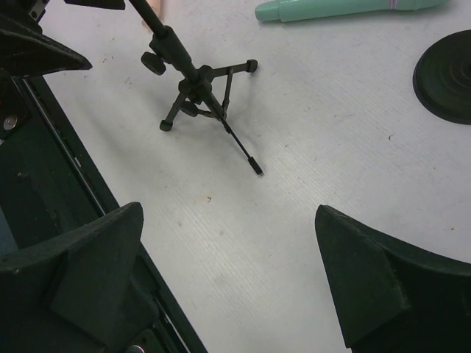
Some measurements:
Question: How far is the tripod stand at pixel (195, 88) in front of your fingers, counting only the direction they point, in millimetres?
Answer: around 180 millimetres

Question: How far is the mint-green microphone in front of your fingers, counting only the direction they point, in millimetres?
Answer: around 330 millimetres

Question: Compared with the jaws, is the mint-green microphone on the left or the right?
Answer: right

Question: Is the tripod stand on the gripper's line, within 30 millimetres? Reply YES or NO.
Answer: NO

